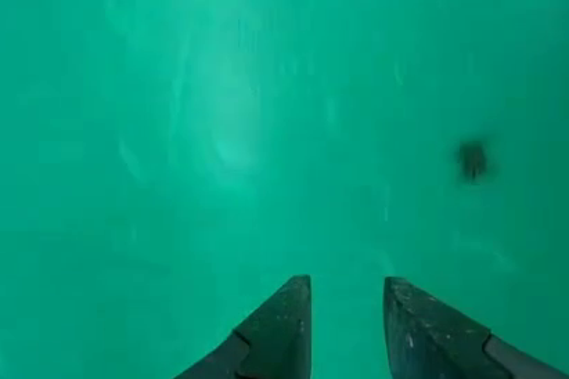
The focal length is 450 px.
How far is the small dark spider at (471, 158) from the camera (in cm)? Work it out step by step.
Physical span ≈ 2.4 cm
Opposite edges: (469, 141), (474, 180)
Span in pixels = sqrt((474 - 469)^2 + (180 - 141)^2) = 39 px
Depth = focal length * physical span / span in pixels = 450 * 2.4 / 39 = 27.7 cm
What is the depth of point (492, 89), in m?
0.277
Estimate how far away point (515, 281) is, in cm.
29.2
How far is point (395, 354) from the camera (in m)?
0.096
